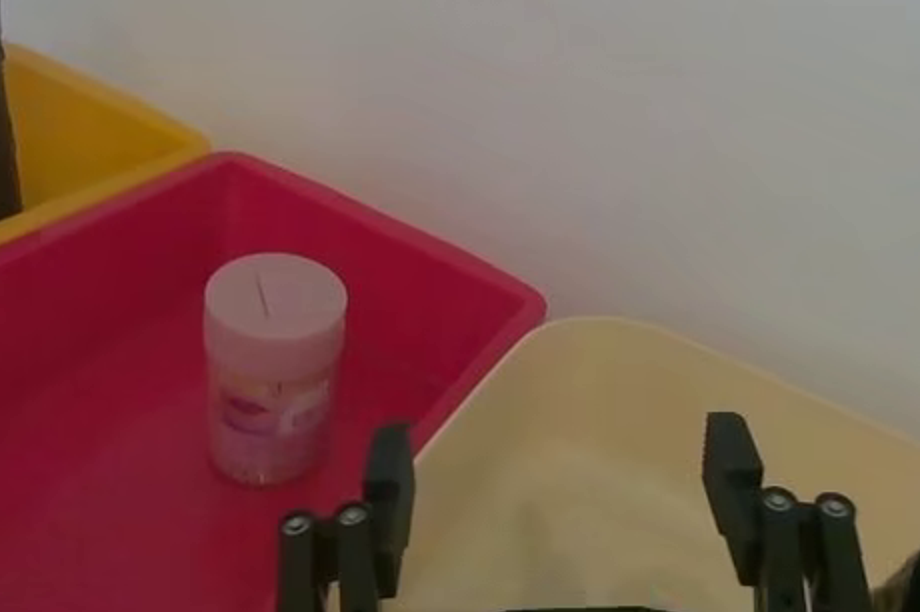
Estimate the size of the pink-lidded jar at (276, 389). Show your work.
Actual size ≈ 8.8 cm
Endpoints: (276, 253), (276, 483)
Apparent size = 483 - 253 = 230 px
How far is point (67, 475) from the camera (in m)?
0.289
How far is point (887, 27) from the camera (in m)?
0.301
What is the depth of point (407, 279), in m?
0.352
